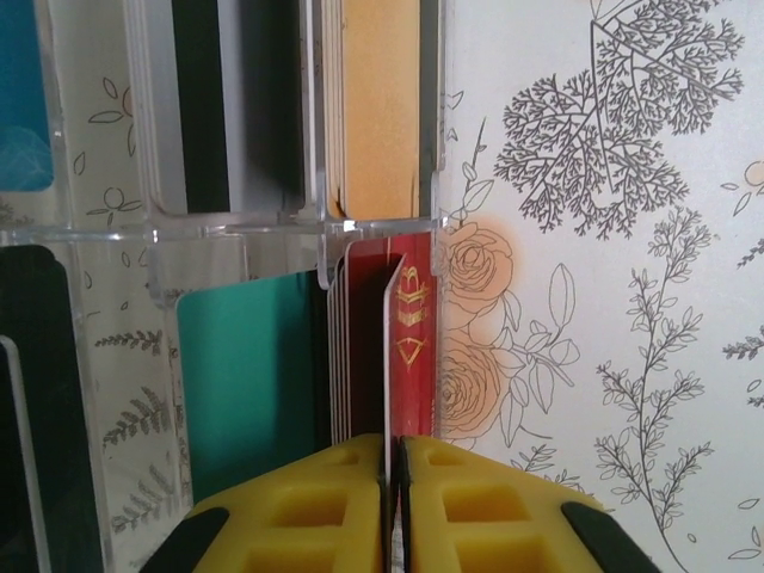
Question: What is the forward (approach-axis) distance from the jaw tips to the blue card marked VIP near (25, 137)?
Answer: Approximately 1.1 cm.

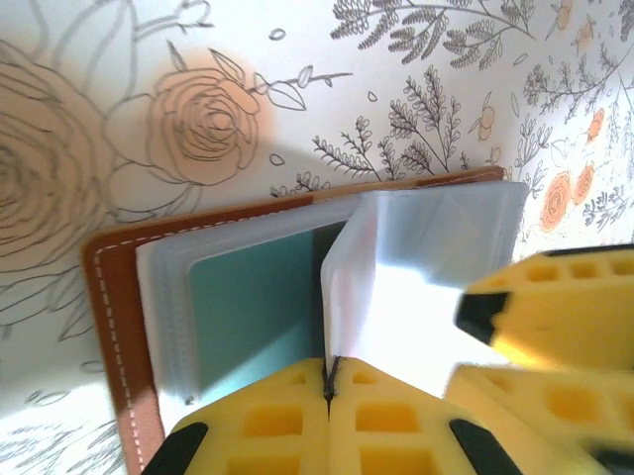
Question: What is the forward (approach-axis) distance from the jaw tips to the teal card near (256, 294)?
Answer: Approximately 1.7 cm.

